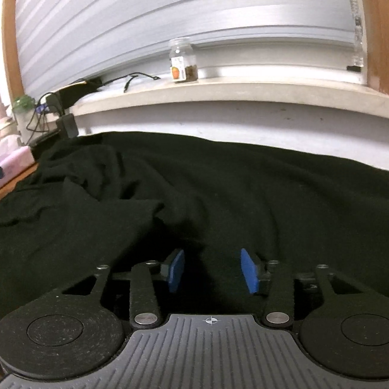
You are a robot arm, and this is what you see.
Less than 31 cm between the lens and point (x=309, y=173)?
yes
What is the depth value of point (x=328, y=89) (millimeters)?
Depth: 219 mm.
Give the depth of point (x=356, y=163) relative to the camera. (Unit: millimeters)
238 mm.
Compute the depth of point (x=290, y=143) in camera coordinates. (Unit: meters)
0.324 m from the camera.
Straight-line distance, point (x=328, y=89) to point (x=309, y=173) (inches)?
They're about 4.5 in apart.
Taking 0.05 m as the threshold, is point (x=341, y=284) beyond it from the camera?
yes
